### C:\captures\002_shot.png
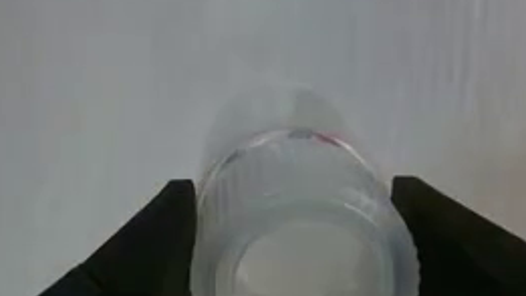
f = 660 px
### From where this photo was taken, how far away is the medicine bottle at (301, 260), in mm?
about 90 mm

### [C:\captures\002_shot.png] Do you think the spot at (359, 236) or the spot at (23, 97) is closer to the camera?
the spot at (359, 236)

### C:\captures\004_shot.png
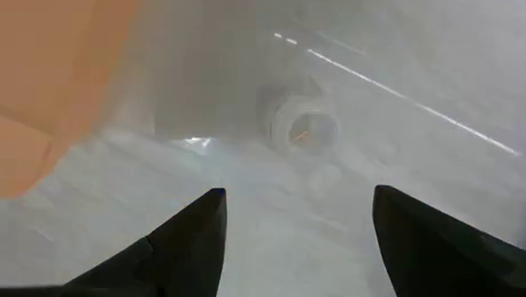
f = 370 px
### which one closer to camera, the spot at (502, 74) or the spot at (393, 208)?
the spot at (393, 208)

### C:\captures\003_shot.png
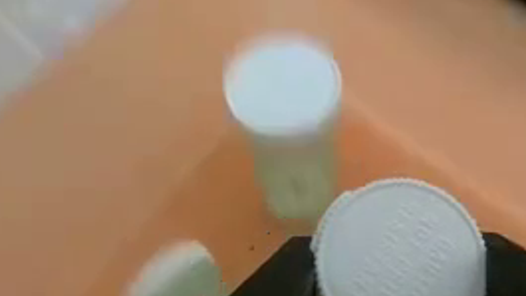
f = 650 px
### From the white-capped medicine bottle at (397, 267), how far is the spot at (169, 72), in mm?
about 151 mm

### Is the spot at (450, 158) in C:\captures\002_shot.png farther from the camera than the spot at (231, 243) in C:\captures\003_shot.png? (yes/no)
yes

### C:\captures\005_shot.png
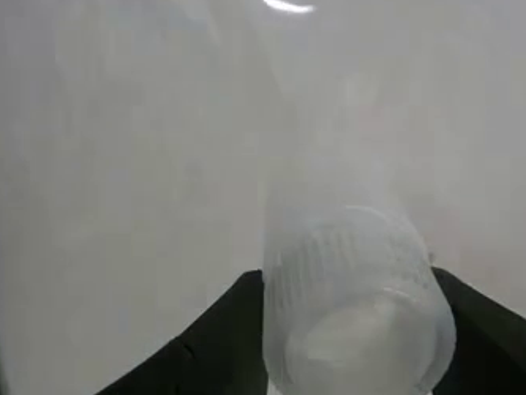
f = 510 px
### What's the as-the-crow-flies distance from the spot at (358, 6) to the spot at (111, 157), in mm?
about 135 mm

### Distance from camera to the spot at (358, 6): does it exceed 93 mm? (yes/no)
yes

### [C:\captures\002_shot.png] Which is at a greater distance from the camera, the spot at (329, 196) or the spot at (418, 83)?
the spot at (418, 83)

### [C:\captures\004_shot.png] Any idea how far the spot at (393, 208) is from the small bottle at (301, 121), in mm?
about 131 mm

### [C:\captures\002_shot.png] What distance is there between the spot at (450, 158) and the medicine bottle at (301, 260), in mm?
about 178 mm

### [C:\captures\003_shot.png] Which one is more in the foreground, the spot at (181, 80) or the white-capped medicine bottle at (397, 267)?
the white-capped medicine bottle at (397, 267)

